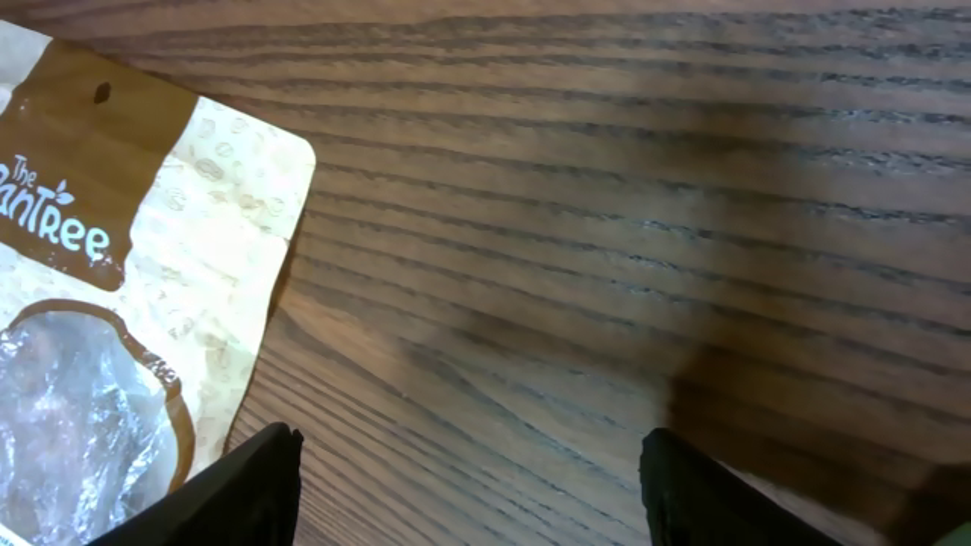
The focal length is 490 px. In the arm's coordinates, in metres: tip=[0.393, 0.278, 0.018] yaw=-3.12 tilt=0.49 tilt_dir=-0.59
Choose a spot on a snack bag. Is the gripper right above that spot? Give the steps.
Snack bag: pixel (153, 182)
Spot straight below the gripper: (521, 404)
Gap right in the picture ≈ -0.107 m
Gap up in the picture ≈ 0.052 m
Picture right, in the arm's axes = (cos(yaw), sin(yaw)) = (cos(-3.12), sin(-3.12)) = (-1.000, -0.022)
Picture up, in the arm's axes = (-sin(yaw), cos(yaw)) = (0.022, -1.000)
Move = gap right × picture right + gap up × picture up = -0.107 × (-1.000, -0.022) + 0.052 × (0.022, -1.000) = (0.108, -0.050) m
Target = tip + move = (0.393, 0.278) + (0.108, -0.050) = (0.501, 0.228) m
Length of the move = √(0.108² + (-0.050)²) = 0.119 m
Lined up (within 0.02 m)? 0.119 ≥ 0.02, so no
